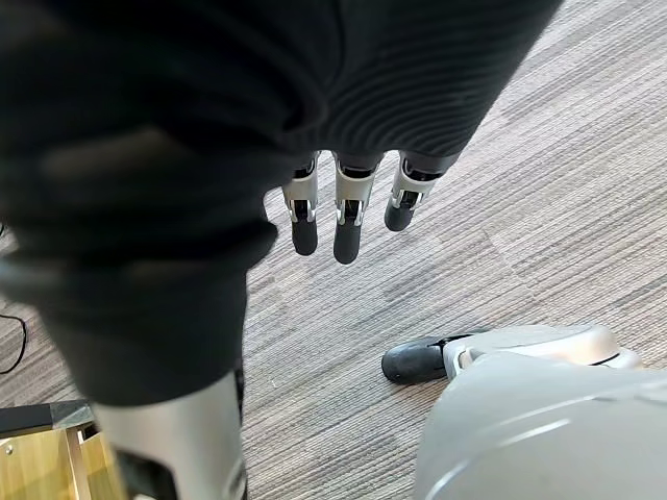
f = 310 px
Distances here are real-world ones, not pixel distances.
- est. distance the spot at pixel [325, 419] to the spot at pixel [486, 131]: 583 millimeters
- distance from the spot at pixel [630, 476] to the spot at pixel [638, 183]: 586 millimeters
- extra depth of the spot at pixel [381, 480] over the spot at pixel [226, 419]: 430 millimeters
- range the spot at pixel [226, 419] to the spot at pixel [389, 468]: 537 millimeters
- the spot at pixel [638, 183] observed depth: 479 millimeters
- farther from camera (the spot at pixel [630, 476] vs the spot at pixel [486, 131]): the spot at pixel [486, 131]
